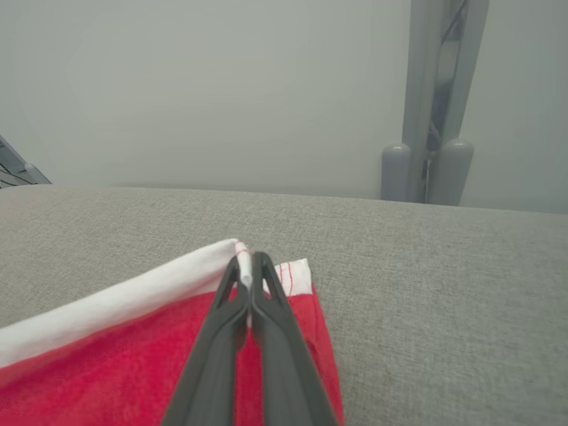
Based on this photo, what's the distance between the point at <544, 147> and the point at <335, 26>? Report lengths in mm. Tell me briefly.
Around 264 mm, point to point.
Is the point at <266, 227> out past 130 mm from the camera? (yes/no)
yes
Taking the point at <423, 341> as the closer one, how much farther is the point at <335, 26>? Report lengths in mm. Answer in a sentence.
It's 165 mm farther away.
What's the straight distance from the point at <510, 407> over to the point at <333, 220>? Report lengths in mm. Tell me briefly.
Best guess: 123 mm.
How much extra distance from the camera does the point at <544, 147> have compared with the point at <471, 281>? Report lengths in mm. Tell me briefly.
Looks like 205 mm.
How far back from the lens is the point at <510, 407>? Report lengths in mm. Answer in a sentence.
That's 103 mm.
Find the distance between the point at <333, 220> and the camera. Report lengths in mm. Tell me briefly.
Looks like 198 mm.
